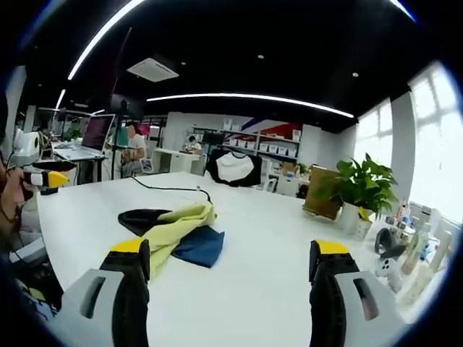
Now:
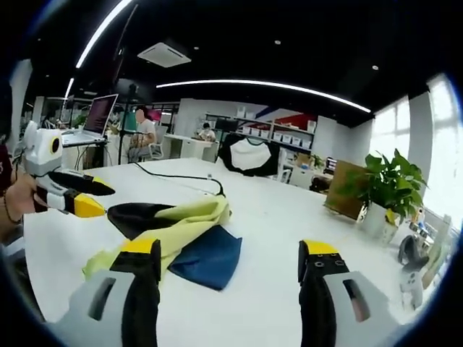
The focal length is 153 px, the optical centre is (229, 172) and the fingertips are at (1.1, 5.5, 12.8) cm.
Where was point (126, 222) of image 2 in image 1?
[134, 224]
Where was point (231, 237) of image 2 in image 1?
[215, 233]
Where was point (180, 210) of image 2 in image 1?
[177, 212]
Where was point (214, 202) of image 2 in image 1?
[202, 205]
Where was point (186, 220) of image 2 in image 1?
[182, 219]
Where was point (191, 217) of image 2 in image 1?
[186, 217]
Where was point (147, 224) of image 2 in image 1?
[151, 225]
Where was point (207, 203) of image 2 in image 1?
[197, 206]
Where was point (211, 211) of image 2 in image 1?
[200, 212]
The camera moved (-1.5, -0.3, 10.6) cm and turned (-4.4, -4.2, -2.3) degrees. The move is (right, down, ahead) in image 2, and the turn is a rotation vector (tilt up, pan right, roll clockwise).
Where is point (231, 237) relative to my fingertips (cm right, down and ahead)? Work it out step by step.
Same point in image 1: (215, 233)
Lens distortion: small
Corrected for the turn = (215, 233) rotated by (4.4, 4.2, 2.3) degrees = (224, 219)
Disparity in y = 219 - 237 = -18 px
Pixels from centre = 219 - 172 = 47 px
Depth = (focal length * move down - pixels from centre * move ahead) / disparity = (153 * (-0.3) - 47 * 10.6) / (-18) = (-45.9 - 498.2) / (-18) = -544.1 / (-18) = 30.2 cm
Right of the camera: about 0.3 cm
Down from the camera: about 13.6 cm
From the fingertips = (right, down, depth) - fingertips = (0.3, 13.6, 30.2) - (1.1, 5.5, 12.8) = (-0.8, 8.1, 17.4) cm
Between the fingers? no
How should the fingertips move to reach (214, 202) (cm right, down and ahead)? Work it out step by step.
Same point in image 1: (202, 205)
Lens distortion: too large to triangulate
Depth: about 28.4 cm
Right of the camera = (x - centre x) * depth / focal length = (214 - 229) * 28.4 / 153 = -2.8 cm
Down from the camera = (y - centre y) * depth / focal length = (202 - 172) * 28.4 / 153 = 5.6 cm
From the fingertips = (right, down, depth) - fingertips = (-2.8, 5.6, 28.4) - (1.1, 5.5, 12.8) = (-3.9, 0.1, 15.6) cm
Between the fingers? no
